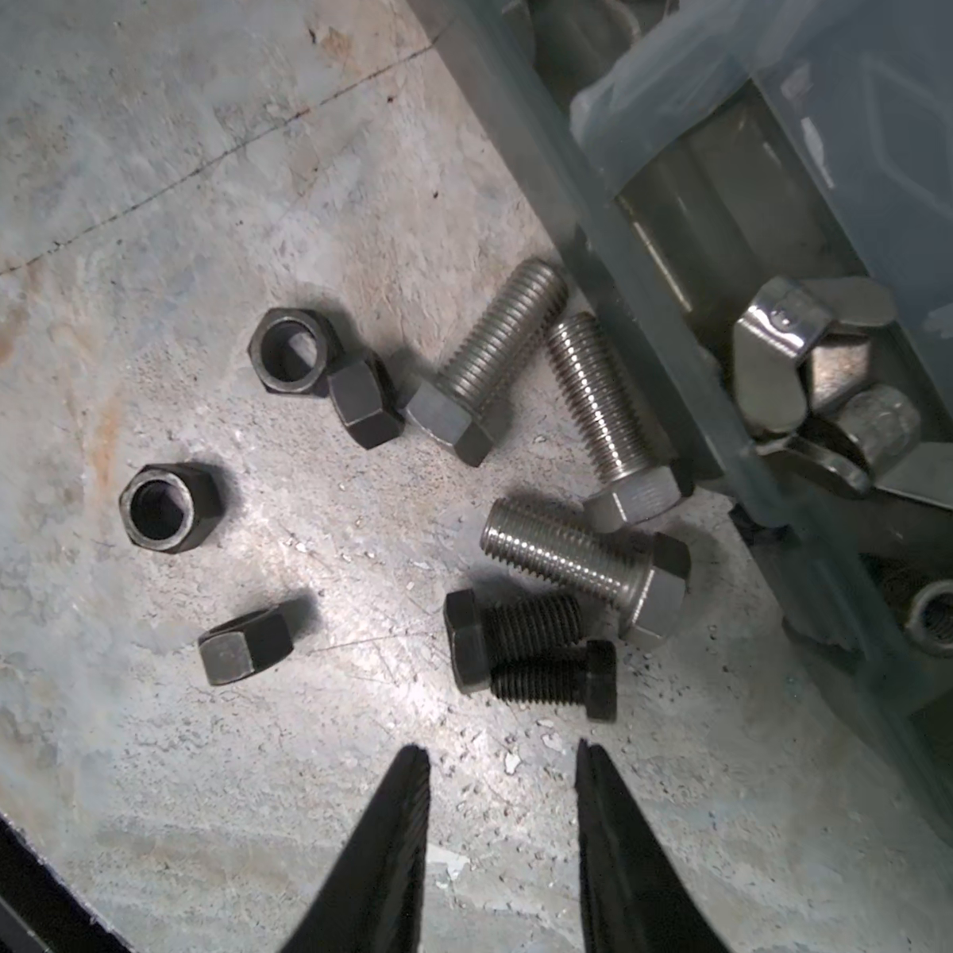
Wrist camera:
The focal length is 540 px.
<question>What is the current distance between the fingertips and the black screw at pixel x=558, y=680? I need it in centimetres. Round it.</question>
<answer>4 cm</answer>
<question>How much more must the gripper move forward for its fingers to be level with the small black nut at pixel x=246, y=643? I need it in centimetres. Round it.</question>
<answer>4 cm</answer>
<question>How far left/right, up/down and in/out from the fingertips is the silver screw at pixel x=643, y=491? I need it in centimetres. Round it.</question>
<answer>3 cm to the right, then 3 cm up, then 4 cm forward</answer>
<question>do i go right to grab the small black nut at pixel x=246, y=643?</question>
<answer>Nope</answer>
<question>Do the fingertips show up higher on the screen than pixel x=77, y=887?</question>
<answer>Yep</answer>
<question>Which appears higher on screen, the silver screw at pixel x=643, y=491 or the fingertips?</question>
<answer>The silver screw at pixel x=643, y=491</answer>
